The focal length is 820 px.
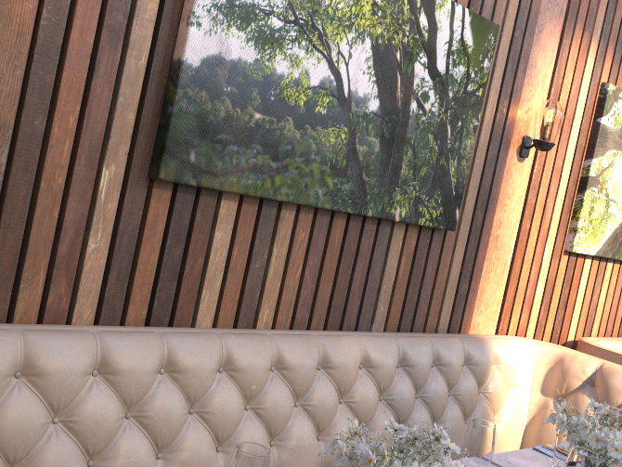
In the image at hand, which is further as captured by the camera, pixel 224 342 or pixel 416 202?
pixel 416 202

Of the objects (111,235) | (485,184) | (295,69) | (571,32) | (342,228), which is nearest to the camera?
(111,235)

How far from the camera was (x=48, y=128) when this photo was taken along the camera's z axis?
254 cm

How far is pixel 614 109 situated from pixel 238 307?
272 centimetres

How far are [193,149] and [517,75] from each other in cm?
198

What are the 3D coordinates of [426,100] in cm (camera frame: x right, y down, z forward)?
(50, -58, 354)

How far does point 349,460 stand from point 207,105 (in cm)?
143

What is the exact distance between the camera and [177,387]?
9.02 feet

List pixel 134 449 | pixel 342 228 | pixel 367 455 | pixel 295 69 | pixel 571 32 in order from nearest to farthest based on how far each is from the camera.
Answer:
pixel 367 455
pixel 134 449
pixel 295 69
pixel 342 228
pixel 571 32

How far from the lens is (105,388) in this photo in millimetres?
2563

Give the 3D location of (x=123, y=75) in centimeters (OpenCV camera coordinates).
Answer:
(-59, -50, 264)

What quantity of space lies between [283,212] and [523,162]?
165 centimetres

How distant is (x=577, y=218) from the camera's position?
183 inches

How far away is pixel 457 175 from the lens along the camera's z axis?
378 centimetres

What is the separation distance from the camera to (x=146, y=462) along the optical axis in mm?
2617

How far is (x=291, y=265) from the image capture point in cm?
328

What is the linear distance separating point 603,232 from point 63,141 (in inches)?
135

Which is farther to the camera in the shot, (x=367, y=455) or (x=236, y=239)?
(x=236, y=239)

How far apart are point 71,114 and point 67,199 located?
263 millimetres

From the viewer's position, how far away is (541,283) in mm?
4586

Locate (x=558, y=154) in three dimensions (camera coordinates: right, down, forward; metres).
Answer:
(1.37, -0.44, 4.45)

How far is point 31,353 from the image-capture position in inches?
95.2
